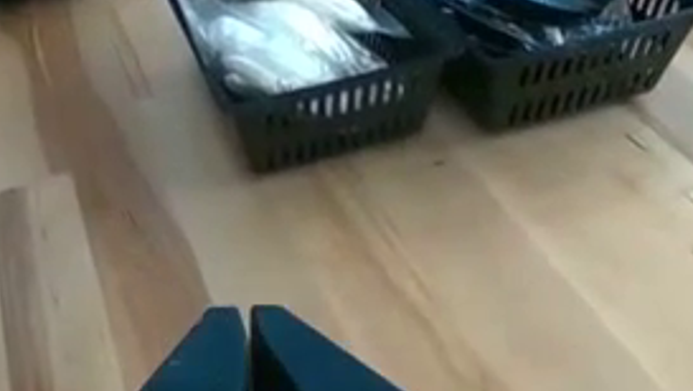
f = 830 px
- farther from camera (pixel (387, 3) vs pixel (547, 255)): pixel (387, 3)
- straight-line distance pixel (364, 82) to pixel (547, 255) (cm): 10.4
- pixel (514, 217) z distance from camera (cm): 37.5
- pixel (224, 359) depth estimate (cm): 8.5
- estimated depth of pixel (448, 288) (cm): 34.4
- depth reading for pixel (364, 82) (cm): 36.9
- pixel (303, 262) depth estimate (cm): 35.6
